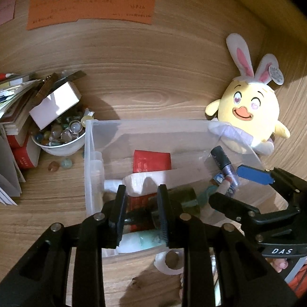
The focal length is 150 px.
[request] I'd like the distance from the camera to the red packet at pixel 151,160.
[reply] 209 mm from the camera.
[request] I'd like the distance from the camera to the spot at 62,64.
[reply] 170 mm from the camera.
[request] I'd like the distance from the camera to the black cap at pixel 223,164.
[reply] 252 mm from the camera.
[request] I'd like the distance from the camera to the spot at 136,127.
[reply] 199 mm from the camera.
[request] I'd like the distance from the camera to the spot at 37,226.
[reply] 129 mm from the camera.
